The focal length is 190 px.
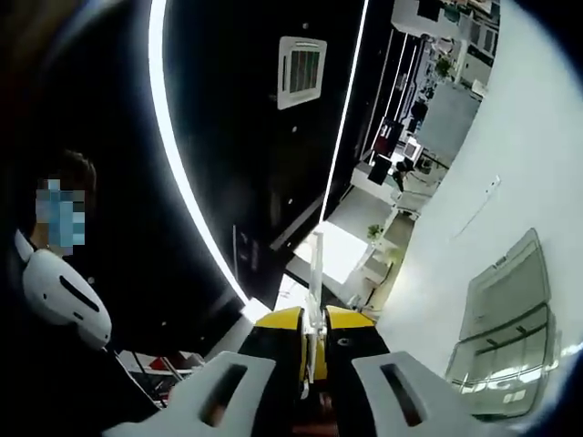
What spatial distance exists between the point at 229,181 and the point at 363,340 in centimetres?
253.9

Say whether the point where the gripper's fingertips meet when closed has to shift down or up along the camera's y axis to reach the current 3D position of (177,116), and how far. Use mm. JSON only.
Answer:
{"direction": "up", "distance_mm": 1048}

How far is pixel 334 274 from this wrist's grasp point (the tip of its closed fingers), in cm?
499.6

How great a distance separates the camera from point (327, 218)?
19.593 ft

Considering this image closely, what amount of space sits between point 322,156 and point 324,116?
95.1 cm

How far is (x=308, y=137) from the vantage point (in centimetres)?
324.3

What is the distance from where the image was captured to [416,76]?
326.7cm

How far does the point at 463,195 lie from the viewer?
0.54m

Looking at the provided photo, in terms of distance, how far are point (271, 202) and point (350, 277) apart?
2904mm

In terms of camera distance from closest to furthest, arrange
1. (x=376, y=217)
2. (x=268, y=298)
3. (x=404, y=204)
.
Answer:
(x=268, y=298) → (x=404, y=204) → (x=376, y=217)

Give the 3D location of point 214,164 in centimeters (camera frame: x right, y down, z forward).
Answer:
(-107.8, -66.8, 198.0)

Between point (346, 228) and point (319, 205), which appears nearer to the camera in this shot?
point (319, 205)

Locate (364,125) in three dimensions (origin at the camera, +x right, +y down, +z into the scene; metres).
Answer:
(1.661, -2.788, 4.875)

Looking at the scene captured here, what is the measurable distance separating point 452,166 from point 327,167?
12.256ft

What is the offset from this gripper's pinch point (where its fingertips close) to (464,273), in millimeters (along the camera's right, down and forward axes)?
(357, 67, 200)

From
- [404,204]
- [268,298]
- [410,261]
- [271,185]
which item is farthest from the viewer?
[271,185]

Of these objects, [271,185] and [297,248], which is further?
[297,248]

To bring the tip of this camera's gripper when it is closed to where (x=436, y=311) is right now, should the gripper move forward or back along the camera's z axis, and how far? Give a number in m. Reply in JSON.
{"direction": "forward", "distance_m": 0.231}

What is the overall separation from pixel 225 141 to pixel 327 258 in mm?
4067

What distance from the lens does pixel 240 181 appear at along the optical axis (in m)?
2.50

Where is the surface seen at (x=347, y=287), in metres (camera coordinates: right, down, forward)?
(1.033, 1.683, 4.659)

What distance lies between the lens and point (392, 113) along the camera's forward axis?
4.76 metres

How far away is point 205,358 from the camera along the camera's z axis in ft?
9.97

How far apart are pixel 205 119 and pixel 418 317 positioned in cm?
221.4

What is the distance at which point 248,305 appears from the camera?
3951 mm

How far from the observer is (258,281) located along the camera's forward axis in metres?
1.09

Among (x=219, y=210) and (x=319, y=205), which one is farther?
(x=319, y=205)
